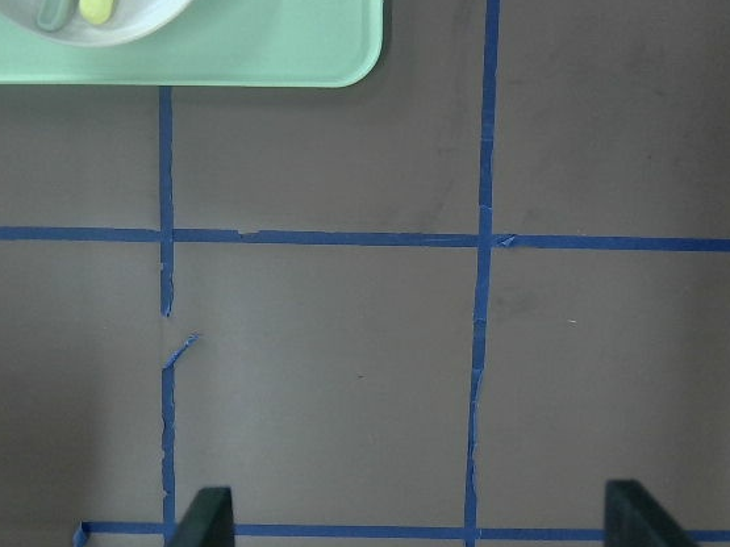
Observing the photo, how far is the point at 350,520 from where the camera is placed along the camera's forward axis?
1.611 feet

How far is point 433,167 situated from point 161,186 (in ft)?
0.676

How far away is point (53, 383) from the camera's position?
1.570 ft

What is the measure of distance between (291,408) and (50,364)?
191 millimetres

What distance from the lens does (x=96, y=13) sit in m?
0.442

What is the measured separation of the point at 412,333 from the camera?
47.6 centimetres

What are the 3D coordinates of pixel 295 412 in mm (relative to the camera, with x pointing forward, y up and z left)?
(482, -110, 55)

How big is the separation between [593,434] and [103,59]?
1.551 feet

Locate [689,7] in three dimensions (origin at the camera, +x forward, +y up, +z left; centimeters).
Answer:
(44.9, 19.7, -24.0)

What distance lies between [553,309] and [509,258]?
53mm

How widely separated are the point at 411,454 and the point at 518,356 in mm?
115

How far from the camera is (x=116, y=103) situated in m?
0.457

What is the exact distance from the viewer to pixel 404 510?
1.609 ft

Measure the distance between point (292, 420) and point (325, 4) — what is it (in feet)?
1.034

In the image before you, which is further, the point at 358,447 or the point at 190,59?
the point at 358,447

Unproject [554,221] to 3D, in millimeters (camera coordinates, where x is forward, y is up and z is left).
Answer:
(467, 40, -145)

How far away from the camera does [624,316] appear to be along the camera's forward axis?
47.4cm

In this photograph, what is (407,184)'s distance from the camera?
1.521 ft

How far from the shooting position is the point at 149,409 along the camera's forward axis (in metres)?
0.481
